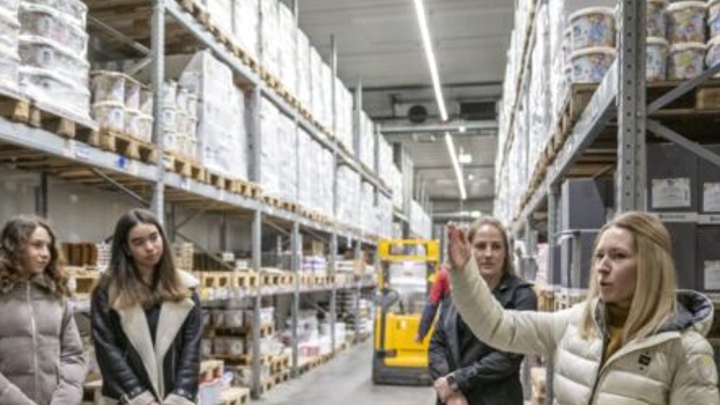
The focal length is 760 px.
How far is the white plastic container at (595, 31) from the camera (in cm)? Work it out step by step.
Edge pixels: (568, 28), (615, 28)
True size ≈ 25.0 cm
Size in pixels = 615 - 568 = 47 px
Depth = focal length · true size / size in pixels = 760 · 25.0 / 47 = 404.3 cm
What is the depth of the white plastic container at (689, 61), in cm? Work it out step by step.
Edge pixels: (668, 60), (705, 60)
True size ≈ 16.0 cm
Size in pixels = 705 - 668 = 37 px
Depth = focal length · true size / size in pixels = 760 · 16.0 / 37 = 328.6 cm
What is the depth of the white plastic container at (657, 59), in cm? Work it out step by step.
Edge pixels: (657, 37), (656, 81)
True size ≈ 18.8 cm
Size in pixels = √((657 - 656)² + (81 - 37)²) = 44 px
Depth = focal length · true size / size in pixels = 760 · 18.8 / 44 = 324.7 cm
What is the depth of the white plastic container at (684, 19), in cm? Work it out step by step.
Edge pixels: (686, 0), (686, 43)
True size ≈ 18.9 cm
Size in pixels = 43 - 0 = 43 px
Depth = focal length · true size / size in pixels = 760 · 18.9 / 43 = 334.0 cm
